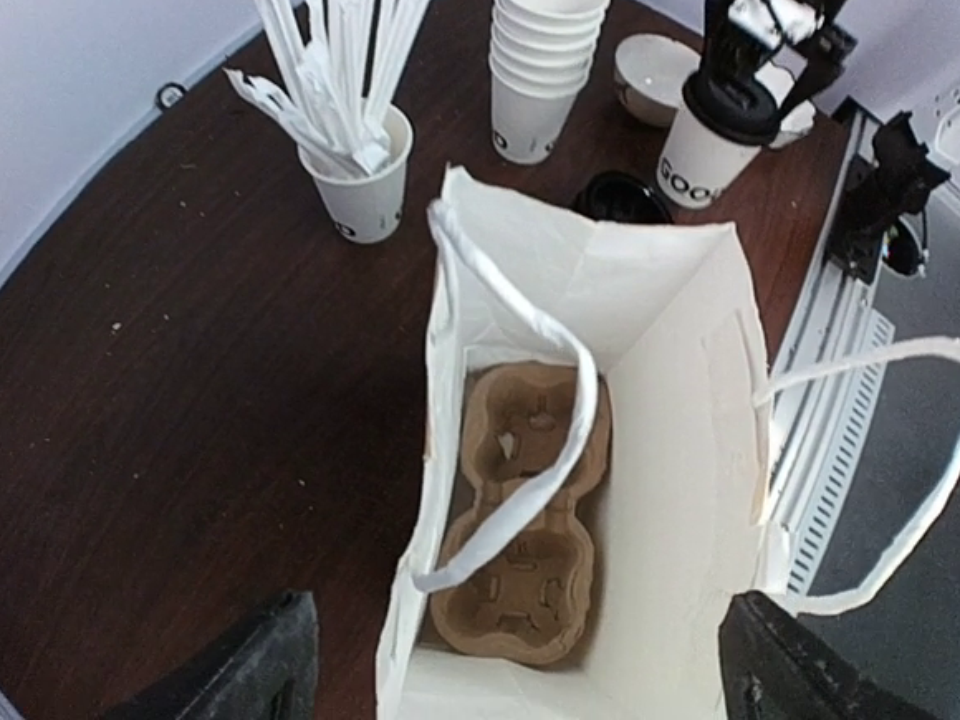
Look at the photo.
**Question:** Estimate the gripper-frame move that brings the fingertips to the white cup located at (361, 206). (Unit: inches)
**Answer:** 4.9 inches left, 0.4 inches up and 14.3 inches forward, gripper frame.

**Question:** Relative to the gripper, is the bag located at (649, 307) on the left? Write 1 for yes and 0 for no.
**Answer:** 0

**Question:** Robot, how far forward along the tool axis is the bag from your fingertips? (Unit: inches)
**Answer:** 8.0 inches or so.

